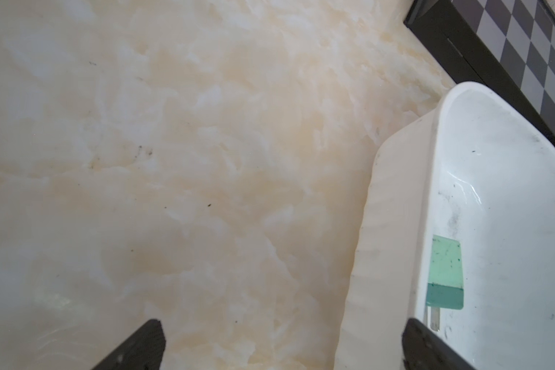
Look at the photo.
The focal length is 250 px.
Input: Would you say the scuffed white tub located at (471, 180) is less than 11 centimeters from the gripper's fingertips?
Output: Nope
